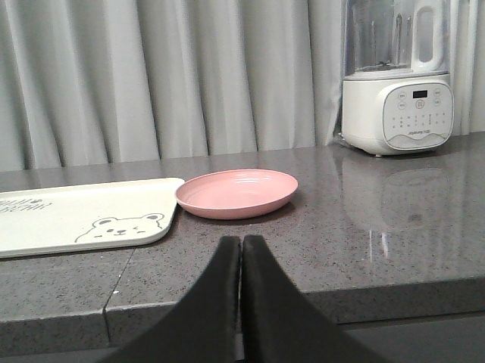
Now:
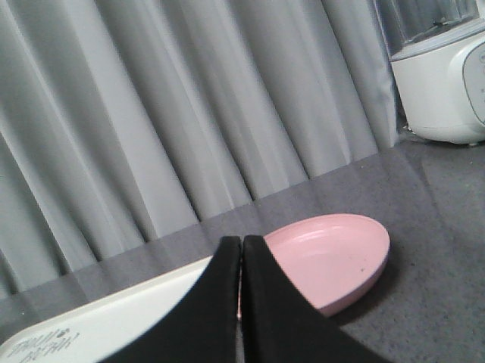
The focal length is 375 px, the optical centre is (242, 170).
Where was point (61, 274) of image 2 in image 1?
[25, 168]
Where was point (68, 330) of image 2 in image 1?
[41, 200]
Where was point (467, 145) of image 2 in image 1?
[374, 155]
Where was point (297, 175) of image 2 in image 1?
[249, 146]
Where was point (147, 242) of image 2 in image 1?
[110, 162]
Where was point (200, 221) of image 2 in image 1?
[161, 158]
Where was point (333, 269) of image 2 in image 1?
[256, 199]
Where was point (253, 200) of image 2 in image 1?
[209, 155]
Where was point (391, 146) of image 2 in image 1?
[325, 144]
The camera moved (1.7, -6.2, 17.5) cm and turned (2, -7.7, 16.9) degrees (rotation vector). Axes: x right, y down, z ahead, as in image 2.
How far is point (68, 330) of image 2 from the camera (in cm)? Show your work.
In image 1: (41, 200)
Lens distortion: small
With the camera's turn undone = (41, 200) rotated by (-2, 7.7, -16.9) degrees = (118, 258)
Parallax in y = 258 − 330 = -72 px
Pixels from centre = 258 − 170 = 88 px
Depth = (focal length × move down − pixels from centre × move ahead) ÷ parallax = (375 × (-6.2) − 88 × 17.5) ÷ (-72) = (-2325 − 1540) ÷ (-72) = -3865 ÷ (-72) = 53.7 cm
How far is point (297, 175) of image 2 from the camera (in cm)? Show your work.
In image 1: (249, 146)
Lens distortion: small
With the camera's turn undone = (249, 146) rotated by (-2, 7.7, -16.9) degrees = (294, 150)
Parallax in y = 150 − 175 = -25 px
Pixels from centre = 150 − 170 = -20 px
Depth = (focal length × move down − pixels from centre × move ahead) ÷ parallax = (375 × (-6.2) − (-20) × 17.5) ÷ (-25) = (-2325 − (-350)) ÷ (-25) = -1975 ÷ (-25) = 79.0 cm
